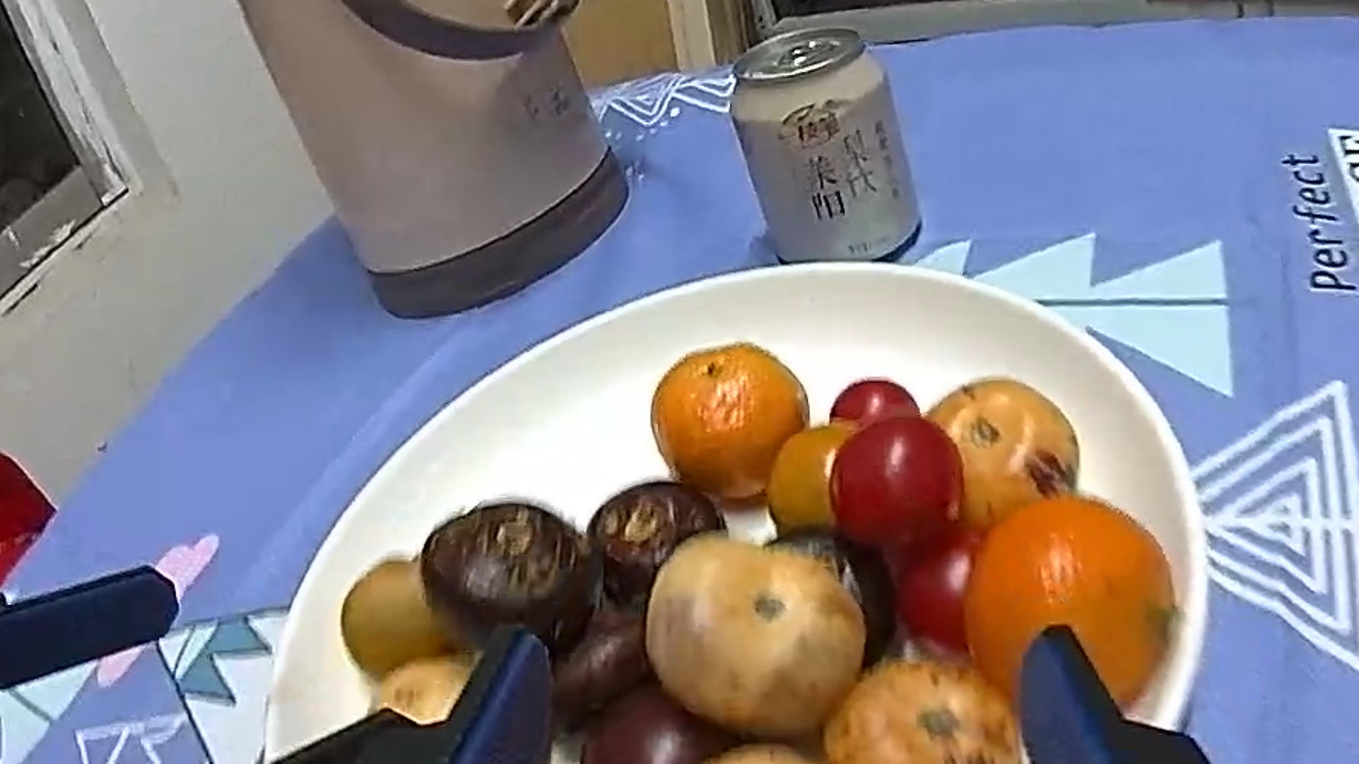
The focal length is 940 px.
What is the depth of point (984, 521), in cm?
22.1
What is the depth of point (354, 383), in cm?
43.3
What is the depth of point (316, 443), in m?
0.400
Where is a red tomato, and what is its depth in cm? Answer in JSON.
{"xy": [897, 479], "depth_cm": 20.6}
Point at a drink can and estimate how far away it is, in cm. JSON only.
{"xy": [828, 147], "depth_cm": 34.8}
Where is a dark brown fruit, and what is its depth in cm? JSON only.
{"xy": [510, 576], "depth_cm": 21.0}
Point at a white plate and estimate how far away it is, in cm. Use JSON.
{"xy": [476, 461], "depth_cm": 31.5}
